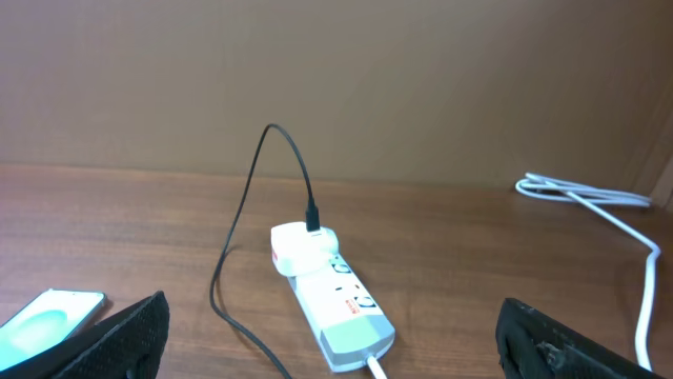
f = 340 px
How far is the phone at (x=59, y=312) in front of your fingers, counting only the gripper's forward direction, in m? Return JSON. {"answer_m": 0.168}
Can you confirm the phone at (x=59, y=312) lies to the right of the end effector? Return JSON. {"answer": false}
